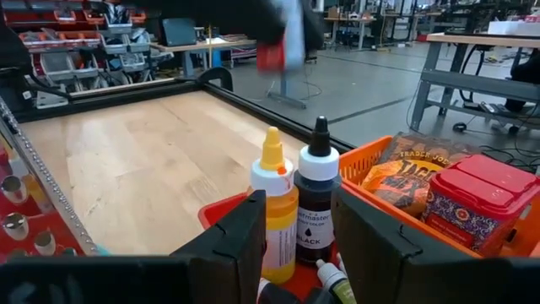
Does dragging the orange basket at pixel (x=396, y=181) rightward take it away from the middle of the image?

yes

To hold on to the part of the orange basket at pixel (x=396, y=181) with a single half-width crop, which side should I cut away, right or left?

left

